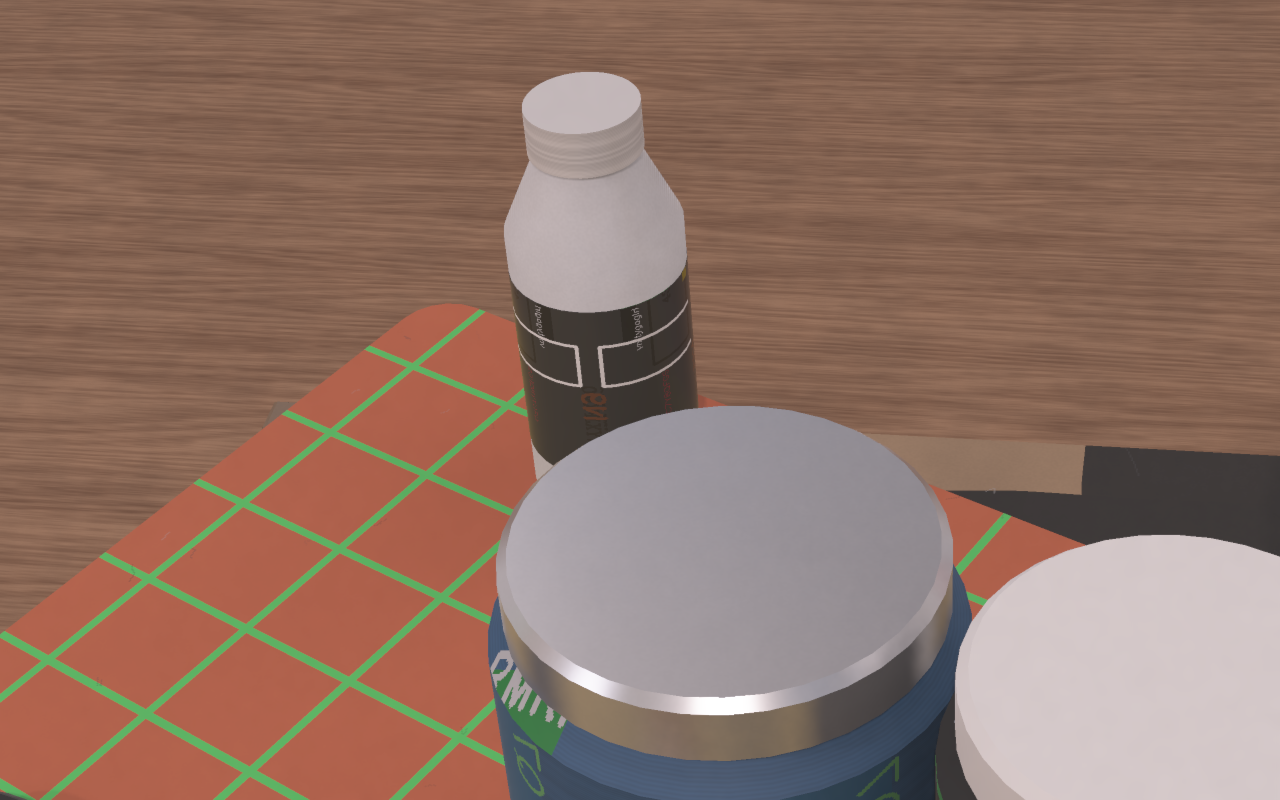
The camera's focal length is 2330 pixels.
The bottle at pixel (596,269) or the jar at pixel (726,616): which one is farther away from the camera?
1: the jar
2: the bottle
2
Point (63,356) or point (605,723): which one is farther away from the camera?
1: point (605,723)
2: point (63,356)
2
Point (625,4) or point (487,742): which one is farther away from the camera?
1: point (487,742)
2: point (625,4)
2
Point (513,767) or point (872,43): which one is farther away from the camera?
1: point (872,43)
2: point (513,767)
1
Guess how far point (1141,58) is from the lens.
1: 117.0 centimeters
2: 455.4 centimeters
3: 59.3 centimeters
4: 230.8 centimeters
4
